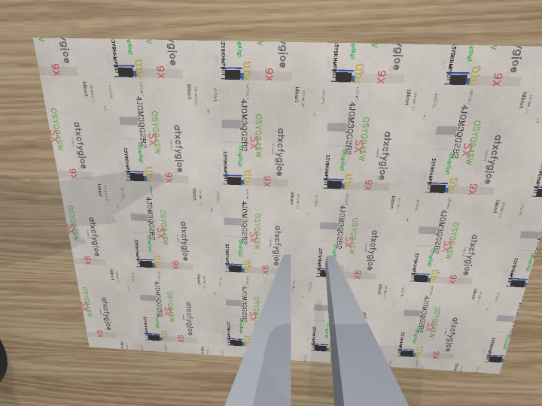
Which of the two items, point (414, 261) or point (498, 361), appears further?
point (498, 361)

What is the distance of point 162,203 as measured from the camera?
213 millimetres

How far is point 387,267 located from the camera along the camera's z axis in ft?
0.71

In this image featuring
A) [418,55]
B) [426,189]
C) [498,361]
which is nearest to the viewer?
[418,55]

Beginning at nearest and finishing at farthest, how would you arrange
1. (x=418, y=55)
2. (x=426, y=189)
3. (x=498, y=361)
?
(x=418, y=55) → (x=426, y=189) → (x=498, y=361)

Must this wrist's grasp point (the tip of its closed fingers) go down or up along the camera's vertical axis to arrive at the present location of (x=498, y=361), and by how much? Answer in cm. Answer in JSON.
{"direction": "down", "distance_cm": 8.8}

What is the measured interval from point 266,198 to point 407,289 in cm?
11.1

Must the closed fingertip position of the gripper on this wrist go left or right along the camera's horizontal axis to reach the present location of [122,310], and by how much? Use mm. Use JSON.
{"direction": "left", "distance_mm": 120}

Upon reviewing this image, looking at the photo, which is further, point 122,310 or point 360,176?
point 122,310

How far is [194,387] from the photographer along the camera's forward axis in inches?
10.25

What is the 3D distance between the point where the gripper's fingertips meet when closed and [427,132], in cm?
11.3

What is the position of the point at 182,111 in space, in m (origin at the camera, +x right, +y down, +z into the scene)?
(-0.051, -0.052, 0.194)

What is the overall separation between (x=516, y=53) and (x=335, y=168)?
108 millimetres

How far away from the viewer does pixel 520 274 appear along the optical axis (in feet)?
0.70

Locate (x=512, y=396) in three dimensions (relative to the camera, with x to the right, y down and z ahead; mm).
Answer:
(174, 140, 244)

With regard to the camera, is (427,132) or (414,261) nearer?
(427,132)

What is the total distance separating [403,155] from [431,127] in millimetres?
21

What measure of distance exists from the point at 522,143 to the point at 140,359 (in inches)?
11.38

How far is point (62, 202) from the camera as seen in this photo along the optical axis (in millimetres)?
218

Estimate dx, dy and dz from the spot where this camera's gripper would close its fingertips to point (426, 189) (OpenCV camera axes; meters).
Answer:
(0.077, -0.030, 0.071)

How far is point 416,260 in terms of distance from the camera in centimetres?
21.5

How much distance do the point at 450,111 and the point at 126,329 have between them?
25.5 cm

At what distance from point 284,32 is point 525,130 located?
14.2cm

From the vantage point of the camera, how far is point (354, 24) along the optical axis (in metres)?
0.17

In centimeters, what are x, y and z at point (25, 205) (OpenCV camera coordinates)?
(-15.9, 0.2, 22.0)

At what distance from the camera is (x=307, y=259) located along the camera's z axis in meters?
0.22

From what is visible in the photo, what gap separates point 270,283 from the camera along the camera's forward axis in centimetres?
22.7
